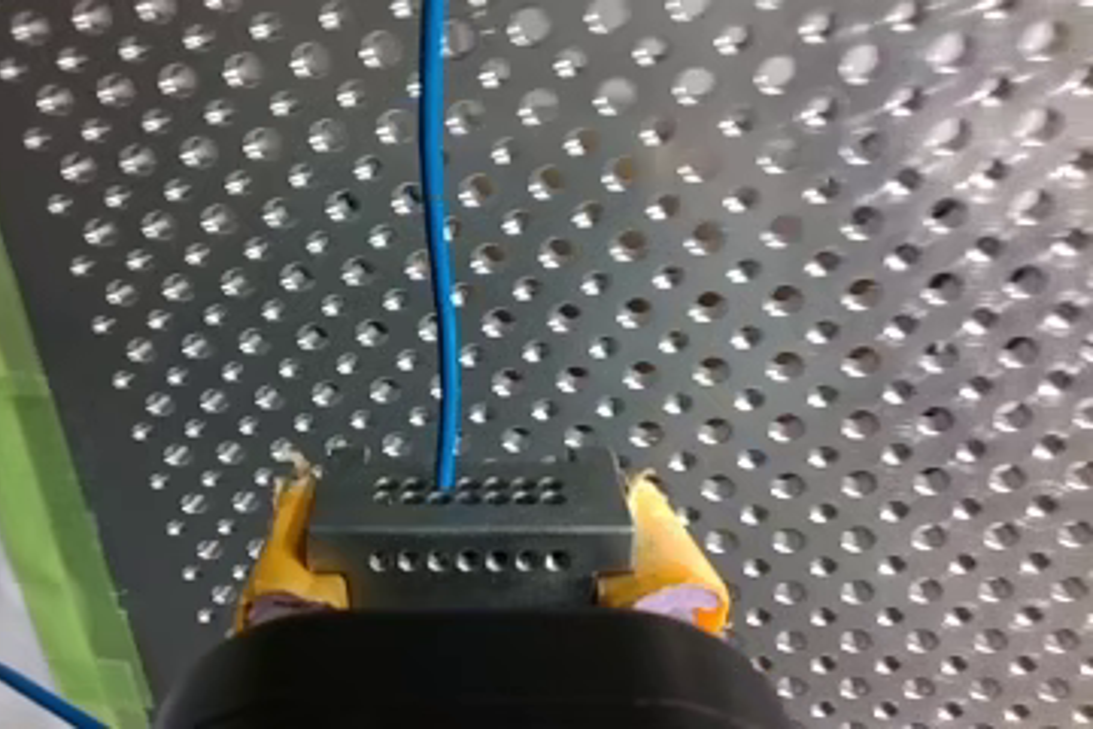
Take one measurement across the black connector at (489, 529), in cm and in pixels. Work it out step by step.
Actual size ≈ 4.0 cm
Edges: (307, 533), (629, 527)
Size in pixels = √((629 − 307)² + (533 − 527)²) = 322 px
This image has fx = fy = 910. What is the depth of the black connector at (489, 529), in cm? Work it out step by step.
Distance = focal length × actual size ÷ size in pixels = 910 × 4.0 ÷ 322 = 11.3 cm
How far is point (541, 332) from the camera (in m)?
0.273
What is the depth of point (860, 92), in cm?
22.9
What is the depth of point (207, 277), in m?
0.286
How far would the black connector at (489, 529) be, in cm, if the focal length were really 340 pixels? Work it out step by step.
Distance = focal length × actual size ÷ size in pixels = 340 × 4.0 ÷ 322 = 4.2 cm
